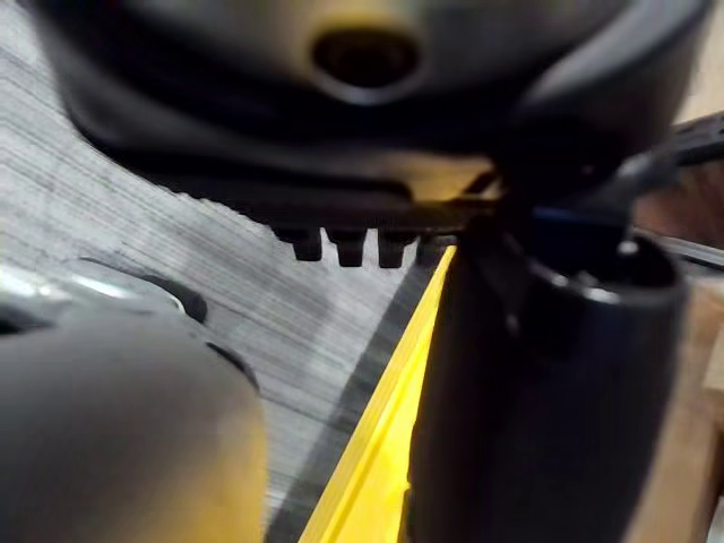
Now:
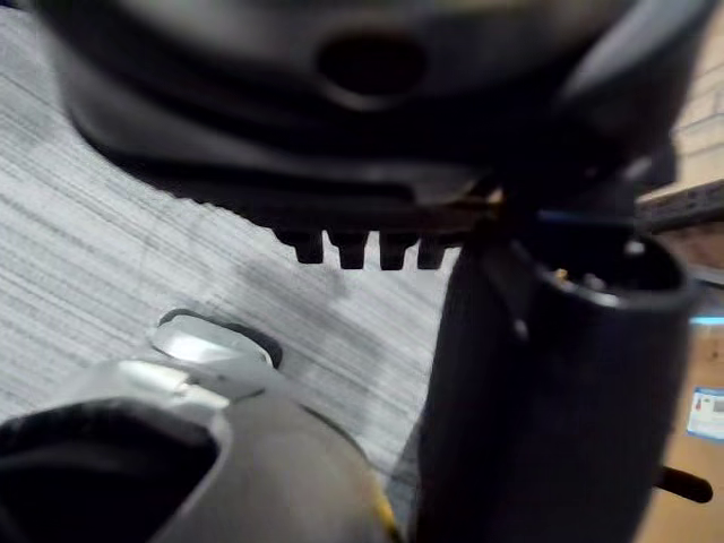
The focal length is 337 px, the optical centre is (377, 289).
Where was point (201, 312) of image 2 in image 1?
[110, 262]
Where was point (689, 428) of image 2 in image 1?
hidden
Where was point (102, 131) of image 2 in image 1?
on the gripper
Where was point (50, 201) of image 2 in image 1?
out of view
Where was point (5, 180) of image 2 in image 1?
out of view
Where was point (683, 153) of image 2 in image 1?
hidden
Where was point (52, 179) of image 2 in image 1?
out of view
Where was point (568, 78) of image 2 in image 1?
on the gripper
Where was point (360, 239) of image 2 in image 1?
on the gripper
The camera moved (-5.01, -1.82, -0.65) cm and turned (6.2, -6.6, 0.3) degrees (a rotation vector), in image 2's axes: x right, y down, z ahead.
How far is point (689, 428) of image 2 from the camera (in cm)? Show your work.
Match in image 1: hidden, so can't triangulate
Depth ≈ 42.7 cm
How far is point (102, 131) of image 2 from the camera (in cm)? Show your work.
Match in image 1: it moves with the camera, so can't triangulate
Depth ≈ 5.0 cm
